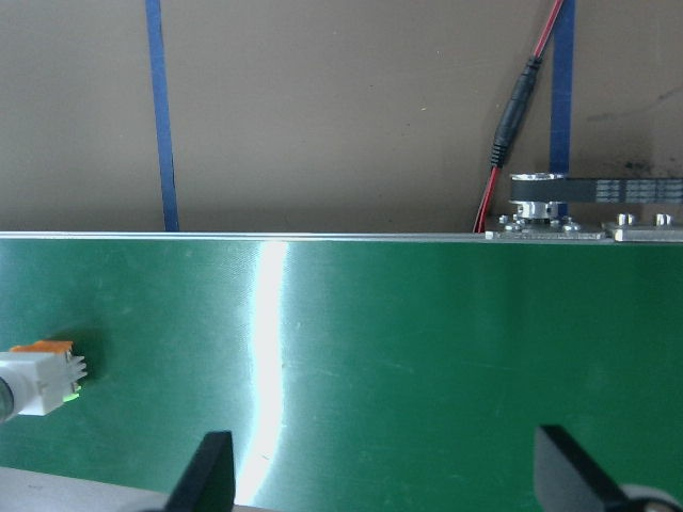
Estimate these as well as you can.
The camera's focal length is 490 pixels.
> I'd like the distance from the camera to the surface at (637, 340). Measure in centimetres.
21.2 centimetres.
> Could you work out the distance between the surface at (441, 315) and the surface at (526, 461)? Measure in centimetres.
8.0 centimetres.
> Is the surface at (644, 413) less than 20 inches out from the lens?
Yes.
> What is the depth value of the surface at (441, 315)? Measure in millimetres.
230 millimetres.
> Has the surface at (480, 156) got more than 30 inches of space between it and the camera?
No.
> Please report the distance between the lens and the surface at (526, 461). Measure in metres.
0.232 metres.
